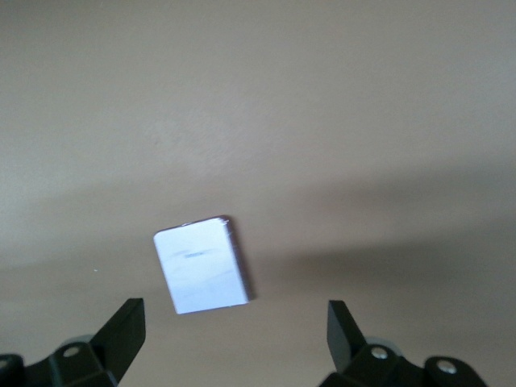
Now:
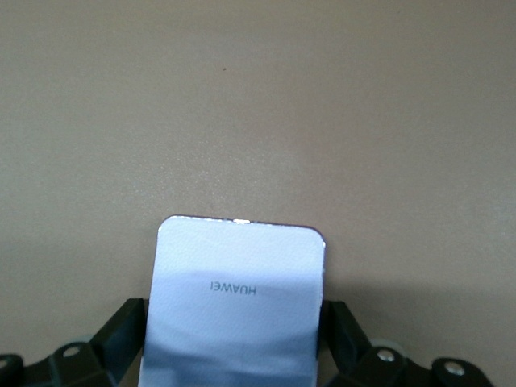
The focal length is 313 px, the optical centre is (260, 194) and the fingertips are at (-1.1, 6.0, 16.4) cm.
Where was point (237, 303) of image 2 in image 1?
[198, 260]
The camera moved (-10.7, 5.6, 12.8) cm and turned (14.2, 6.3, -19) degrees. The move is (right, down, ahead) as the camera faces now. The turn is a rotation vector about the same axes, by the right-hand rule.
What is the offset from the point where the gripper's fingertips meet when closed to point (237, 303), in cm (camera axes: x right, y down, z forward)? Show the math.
In image 1: (198, 260)
Lens distortion: small
With the camera's turn undone = (198, 260) rotated by (-14.2, -6.3, 19) degrees = (121, 316)
Shift in x = 121 - 237 = -116 px
Pixels from centre = 121 - 260 = -139 px
Depth = (focal length · move right - pixels from centre · move ahead) / shift = (313 · (-10.7) - (-139) · 12.8) / (-116) = (-3349.1 - (-1779.2)) / (-116) = -1569.9 / (-116) = 13.5 cm
Right of the camera = (x - centre x) · depth / focal length = (237 - 260) · 13.5 / 313 = -1.0 cm
Down from the camera = (y - centre y) · depth / focal length = (303 - 194) · 13.5 / 313 = 4.7 cm
Offset = (right, down, depth) - fingertips = (-1.0, 4.7, 13.5) - (-1.1, 6.0, 16.4) = (0.1, -1.3, -2.9) cm
Between the fingers? maybe
